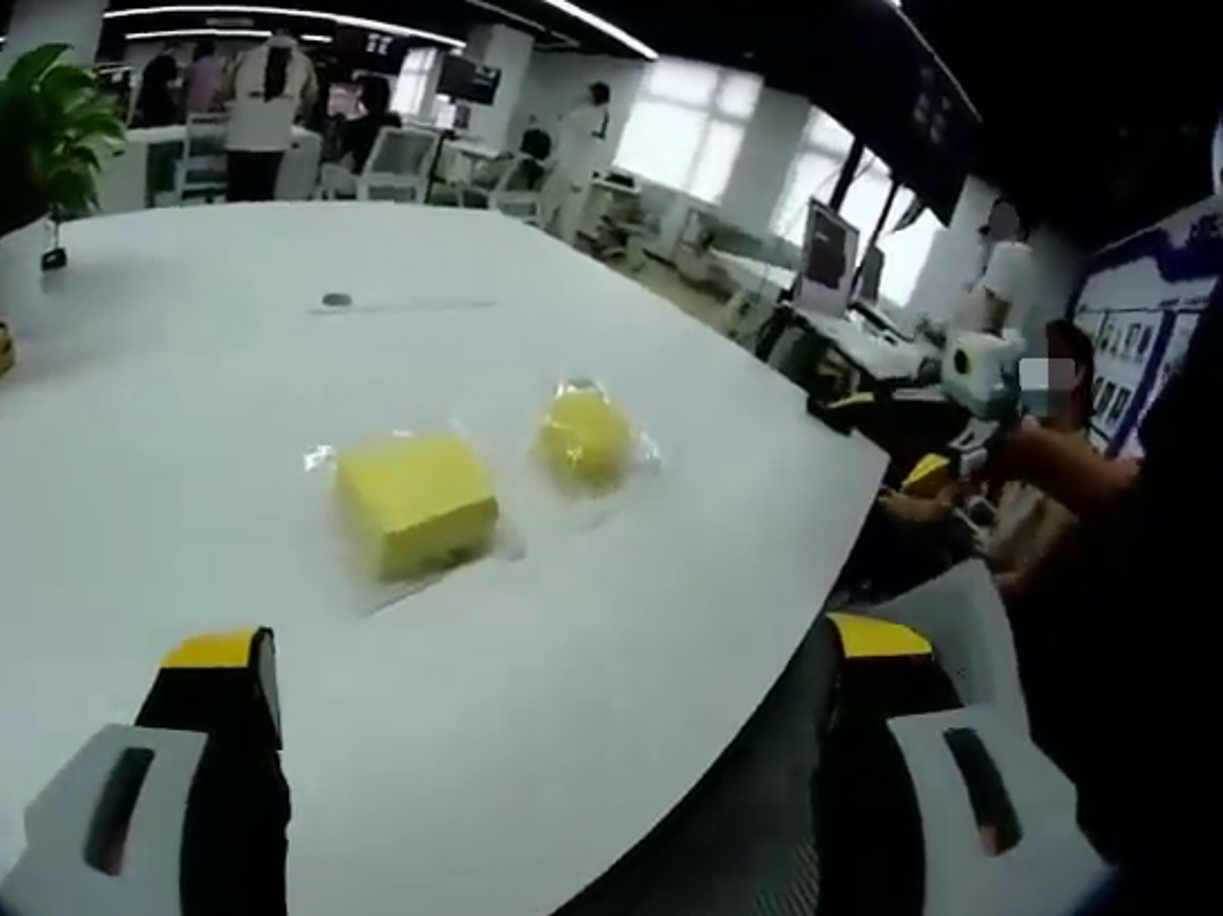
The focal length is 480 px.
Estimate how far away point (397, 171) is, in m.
2.428
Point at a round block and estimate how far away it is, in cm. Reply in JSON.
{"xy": [583, 433], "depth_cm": 39.0}
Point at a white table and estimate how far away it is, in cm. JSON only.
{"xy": [157, 433], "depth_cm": 27.8}
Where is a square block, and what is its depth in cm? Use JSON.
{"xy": [417, 502], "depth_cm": 26.9}
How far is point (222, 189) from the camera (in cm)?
209.3
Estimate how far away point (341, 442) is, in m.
0.347
